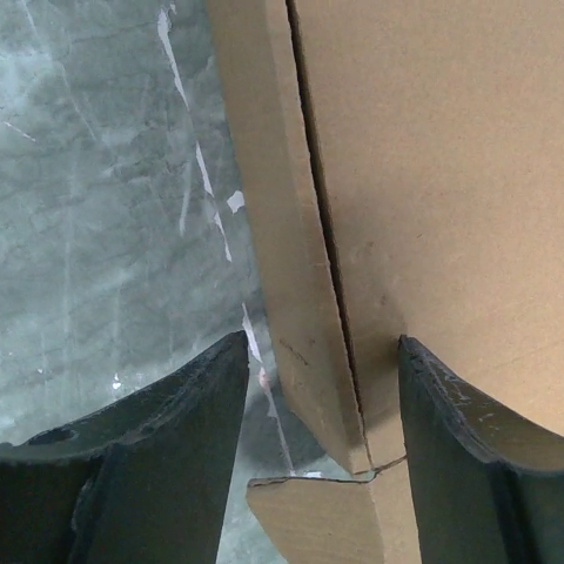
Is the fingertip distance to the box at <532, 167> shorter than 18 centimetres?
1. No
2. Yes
2
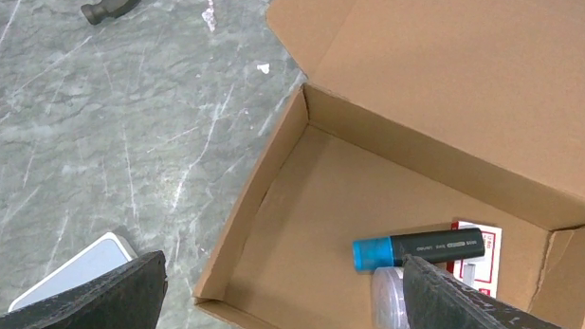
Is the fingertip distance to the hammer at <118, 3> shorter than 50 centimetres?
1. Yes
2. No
1
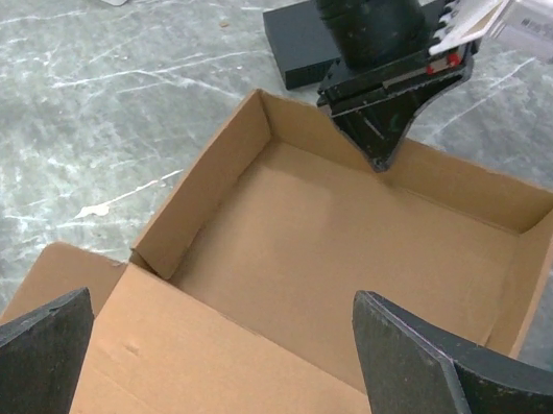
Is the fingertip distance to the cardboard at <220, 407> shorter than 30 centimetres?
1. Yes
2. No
1
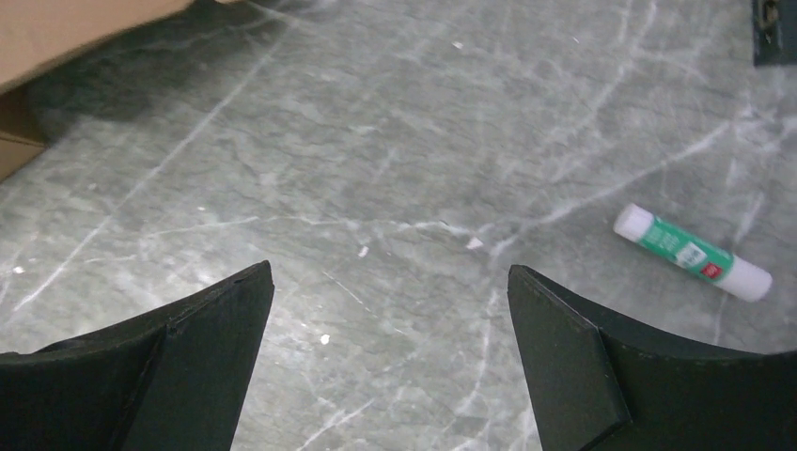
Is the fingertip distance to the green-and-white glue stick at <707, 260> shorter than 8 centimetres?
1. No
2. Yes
1
